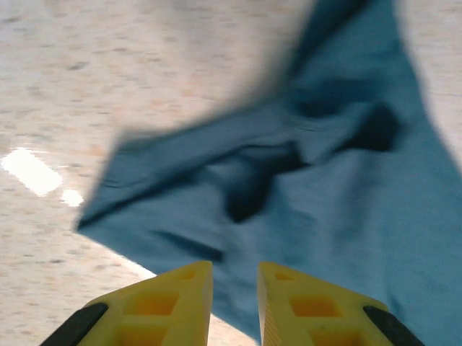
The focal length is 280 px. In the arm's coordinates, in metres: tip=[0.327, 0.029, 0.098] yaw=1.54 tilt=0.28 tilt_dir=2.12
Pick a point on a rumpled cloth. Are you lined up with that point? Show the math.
Rumpled cloth: at (325, 194)
Going straight down, the gripper lands at: (202, 185)
Offset right in the image ≈ 0.081 m
Offset up in the image ≈ -0.012 m
Image right, in the arm's axes = (cos(yaw), sin(yaw)) = (cos(1.54), sin(1.54)) = (0.031, 1.000)
Image up, in the arm's axes = (-sin(yaw), cos(yaw)) = (-1.000, 0.031)
Move = offset right × image right + offset up × image up = 0.081 × (0.031, 1.000) + (-0.012) × (-1.000, 0.031) = (0.015, 0.081) m
New position = tip + move = (0.327, 0.029) + (0.015, 0.081) = (0.342, 0.110) m
Length of the move = √(0.015² + 0.081²) = 0.082 m
Lined up (within 0.02 m)? 0.082 ≥ 0.02, so no
